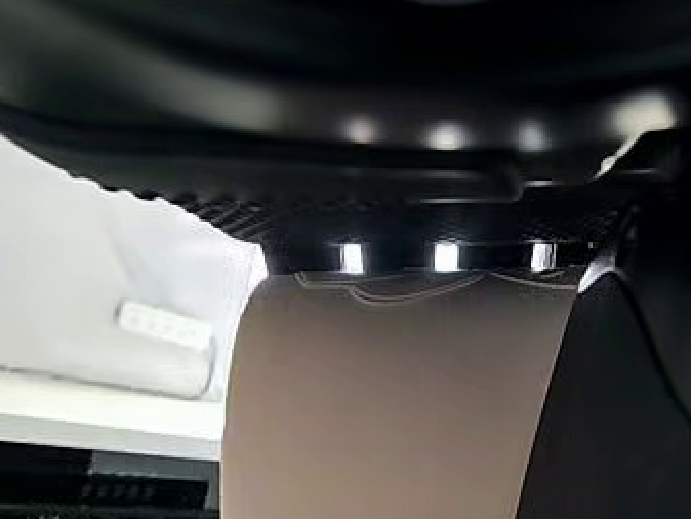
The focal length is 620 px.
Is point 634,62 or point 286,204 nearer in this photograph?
point 634,62

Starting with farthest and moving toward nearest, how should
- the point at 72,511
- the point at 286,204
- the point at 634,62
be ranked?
the point at 72,511 → the point at 286,204 → the point at 634,62

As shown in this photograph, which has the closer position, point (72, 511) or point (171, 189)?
point (171, 189)

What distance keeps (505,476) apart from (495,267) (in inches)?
1.22

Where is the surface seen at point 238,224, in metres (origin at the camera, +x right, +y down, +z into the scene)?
(-0.014, -0.004, 0.086)

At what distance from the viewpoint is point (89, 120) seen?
2.56 inches

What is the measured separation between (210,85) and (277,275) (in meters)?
0.04

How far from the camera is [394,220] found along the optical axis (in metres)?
0.08

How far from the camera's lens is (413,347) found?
0.09 meters

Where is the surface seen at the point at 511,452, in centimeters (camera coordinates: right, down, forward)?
(2.3, 2.7, 8.1)

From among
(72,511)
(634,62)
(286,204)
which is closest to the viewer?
(634,62)

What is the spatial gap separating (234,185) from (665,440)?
0.167 ft

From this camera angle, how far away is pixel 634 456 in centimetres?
5.9

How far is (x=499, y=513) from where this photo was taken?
0.261ft

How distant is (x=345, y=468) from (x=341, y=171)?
4.4 cm

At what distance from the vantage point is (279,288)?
9.6 cm

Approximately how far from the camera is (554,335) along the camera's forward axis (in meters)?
0.08

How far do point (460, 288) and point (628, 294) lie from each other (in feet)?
0.10

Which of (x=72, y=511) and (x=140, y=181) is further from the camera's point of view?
(x=72, y=511)

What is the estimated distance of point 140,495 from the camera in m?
1.05

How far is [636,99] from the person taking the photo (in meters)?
0.05

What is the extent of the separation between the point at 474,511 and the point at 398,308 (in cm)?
3.1

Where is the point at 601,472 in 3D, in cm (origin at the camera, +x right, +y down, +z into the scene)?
(2.8, 2.3, 6.2)
